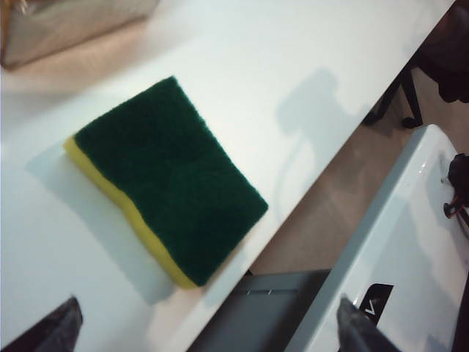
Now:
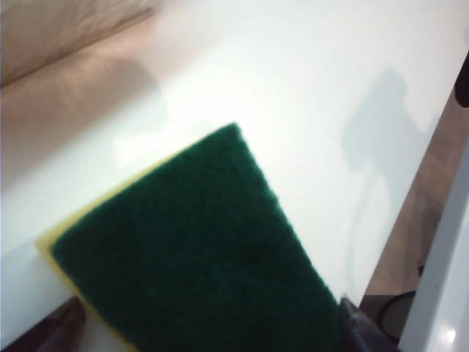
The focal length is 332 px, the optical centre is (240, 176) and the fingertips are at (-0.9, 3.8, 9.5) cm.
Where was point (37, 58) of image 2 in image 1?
[80, 36]
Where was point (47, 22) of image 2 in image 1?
[88, 16]
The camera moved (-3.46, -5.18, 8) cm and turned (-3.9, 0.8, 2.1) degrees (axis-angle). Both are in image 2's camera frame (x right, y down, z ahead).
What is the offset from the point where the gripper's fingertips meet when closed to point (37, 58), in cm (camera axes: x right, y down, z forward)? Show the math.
In image 1: (80, 36)
Lens distortion: small
With the camera's turn undone = (80, 36) rotated by (3.9, -0.8, -2.1) degrees = (63, 14)
Parallax in y = 14 - 58 = -44 px
Pixels from centre = 14 - 176 = -162 px
Depth = (focal length · move down - pixels from centre · move ahead) / parallax = (332 · (-5.18) - (-162) · 8) / (-44) = (-1719.76 - (-1296)) / (-44) = -423.76 / (-44) = 9.6 cm
Right of the camera = (x - centre x) · depth / focal length = (37 - 240) · 9.6 / 332 = -5.9 cm
Down from the camera = (y - centre y) · depth / focal length = (58 - 176) · 9.6 / 332 = -3.4 cm
Offset = (right, down, depth) - fingertips = (-5.9, -3.4, 9.6) - (-0.9, 3.8, 9.5) = (-5.0, -7.2, 0.1) cm
Would the fingertips close on that exact spot? no
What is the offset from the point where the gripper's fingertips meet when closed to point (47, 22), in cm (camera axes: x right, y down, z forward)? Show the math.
In image 1: (88, 16)
Lens distortion: small
With the camera's turn undone = (88, 16) rotated by (3.9, -0.8, -2.1) degrees = (70, -8)
Parallax in y = -8 - 22 = -30 px
Pixels from centre = -8 - 176 = -184 px
Depth = (focal length · move down - pixels from centre · move ahead) / parallax = (332 · (-5.18) - (-184) · 8) / (-30) = (-1719.76 - (-1472)) / (-30) = -247.76 / (-30) = 8.3 cm
Right of the camera = (x - centre x) · depth / focal length = (47 - 240) · 8.3 / 332 = -4.8 cm
Down from the camera = (y - centre y) · depth / focal length = (22 - 176) · 8.3 / 332 = -3.9 cm
Offset = (right, down, depth) - fingertips = (-4.8, -3.9, 8.3) - (-0.9, 3.8, 9.5) = (-3.9, -7.7, -1.2) cm
Would the fingertips close on that exact spot? no
